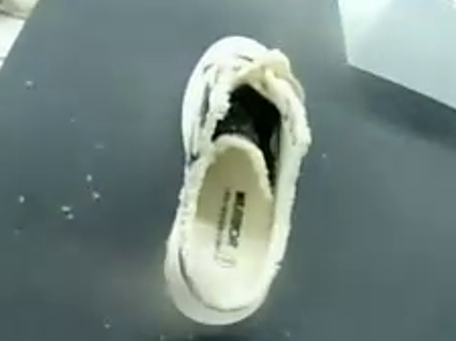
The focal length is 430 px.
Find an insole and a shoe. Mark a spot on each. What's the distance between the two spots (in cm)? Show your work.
Insole: pixel (223, 250), depth ~ 30.4 cm
Shoe: pixel (246, 137), depth ~ 29.9 cm
Gap across the image ~ 8.2 cm
Depth gap = 30.4 - 29.9 = 0.5 cm
Distance = sqrt(gap across the image**2 + depth gap**2) = sqrt(8.2**2 + 0.5**2) = 8.2 cm
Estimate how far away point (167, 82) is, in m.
0.40
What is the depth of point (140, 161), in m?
0.35
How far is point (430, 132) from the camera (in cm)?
47.7
